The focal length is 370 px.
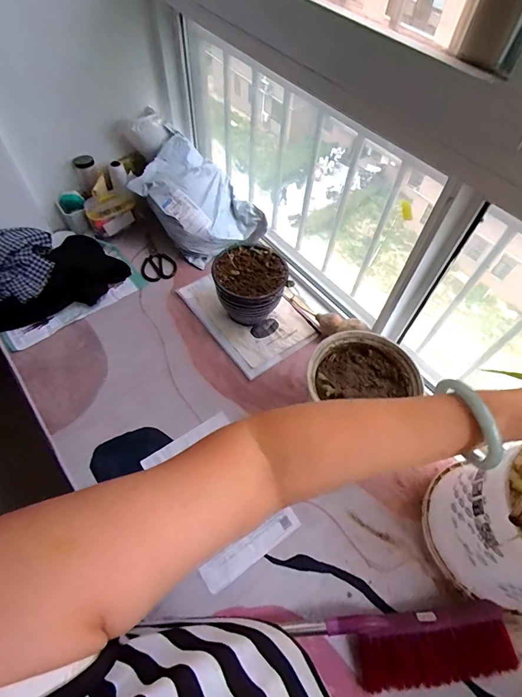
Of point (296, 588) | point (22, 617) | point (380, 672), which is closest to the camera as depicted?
point (22, 617)

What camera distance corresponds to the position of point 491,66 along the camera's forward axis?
44.7cm

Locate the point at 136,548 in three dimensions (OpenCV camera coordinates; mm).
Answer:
(-70, 112, 207)

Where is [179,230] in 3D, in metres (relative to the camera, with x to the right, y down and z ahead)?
(-0.230, -0.333, 1.041)

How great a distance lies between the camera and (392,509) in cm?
75.7

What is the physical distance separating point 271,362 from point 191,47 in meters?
0.869

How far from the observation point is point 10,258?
3.095ft

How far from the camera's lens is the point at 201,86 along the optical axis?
1090 millimetres

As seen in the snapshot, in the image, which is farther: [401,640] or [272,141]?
[272,141]

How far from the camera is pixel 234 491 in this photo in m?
0.263

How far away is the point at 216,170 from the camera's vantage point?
110.8 centimetres

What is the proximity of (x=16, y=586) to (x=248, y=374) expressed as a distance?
0.742 meters

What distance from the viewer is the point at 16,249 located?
942mm

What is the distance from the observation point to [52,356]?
2.962 ft

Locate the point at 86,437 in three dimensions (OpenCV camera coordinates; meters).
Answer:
(-0.391, 0.198, 0.827)

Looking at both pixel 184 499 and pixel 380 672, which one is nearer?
pixel 184 499

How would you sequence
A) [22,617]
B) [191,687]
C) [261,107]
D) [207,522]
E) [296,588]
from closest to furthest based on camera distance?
[22,617], [191,687], [207,522], [296,588], [261,107]

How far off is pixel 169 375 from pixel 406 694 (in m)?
0.736

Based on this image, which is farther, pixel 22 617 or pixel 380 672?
pixel 380 672

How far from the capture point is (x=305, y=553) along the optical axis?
71.7 cm

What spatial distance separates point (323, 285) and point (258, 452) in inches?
33.91

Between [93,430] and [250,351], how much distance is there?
406mm

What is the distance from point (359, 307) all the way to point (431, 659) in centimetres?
74.7
